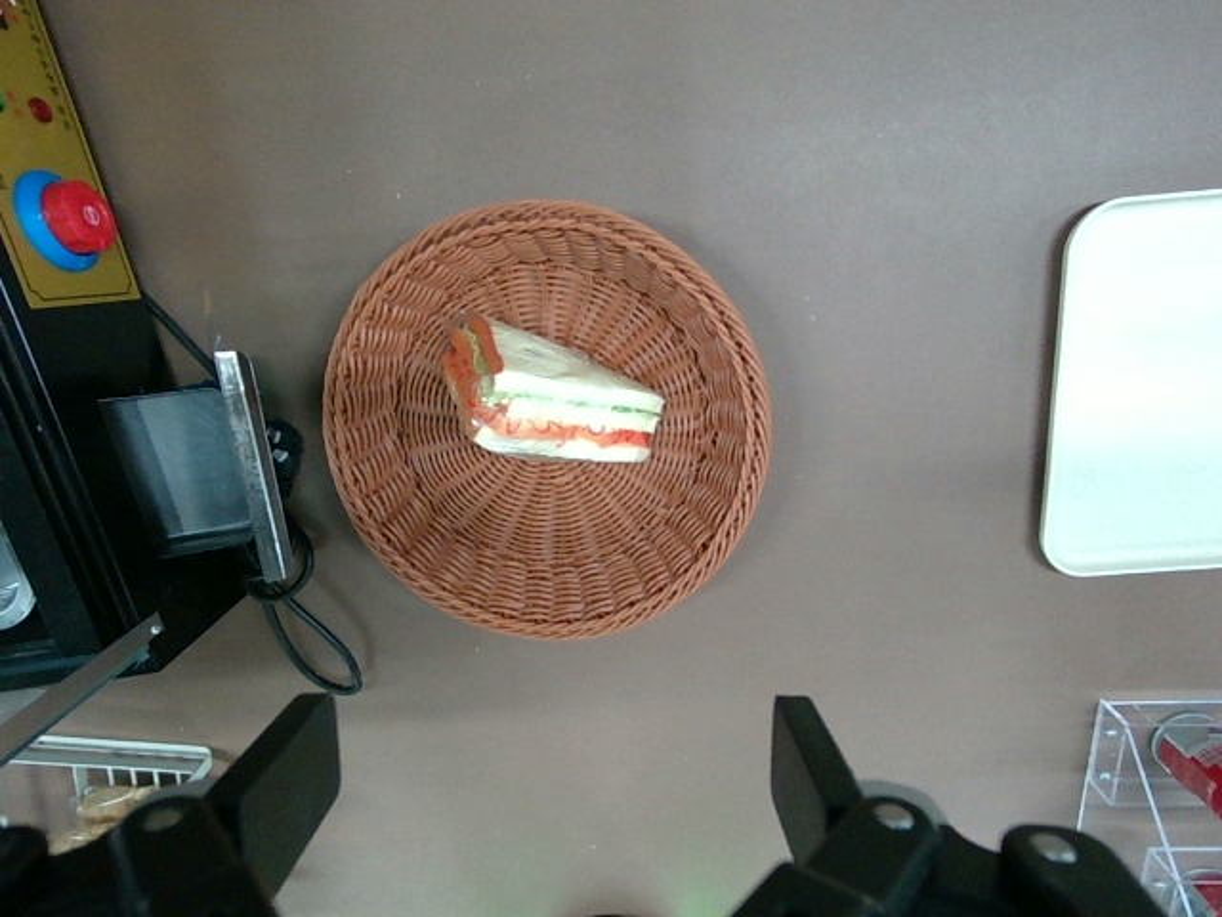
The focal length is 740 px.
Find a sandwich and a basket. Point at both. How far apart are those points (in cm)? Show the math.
Sandwich: pixel (556, 396), depth ≈ 42.5 cm
Basket: pixel (394, 528), depth ≈ 52.0 cm
Difference across the image ≈ 14.7 cm
Depth difference = 52.0 − 42.5 = 9.5 cm
Total distance = √(difference across the image² + depth difference²) = √(14.7² + 9.5²) = 17.5 cm
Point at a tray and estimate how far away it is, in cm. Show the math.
Location: (1144, 381)
Edge pixels: (1130, 197), (1130, 574)
Size in the image = 574 − 197 = 377 px
Real size ≈ 26.8 cm
Depth = focal length × real size ÷ size in the image = 740 × 26.8 ÷ 377 = 52.6 cm
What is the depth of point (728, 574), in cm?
56.6
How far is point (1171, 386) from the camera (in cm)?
51.0
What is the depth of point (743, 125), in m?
0.475
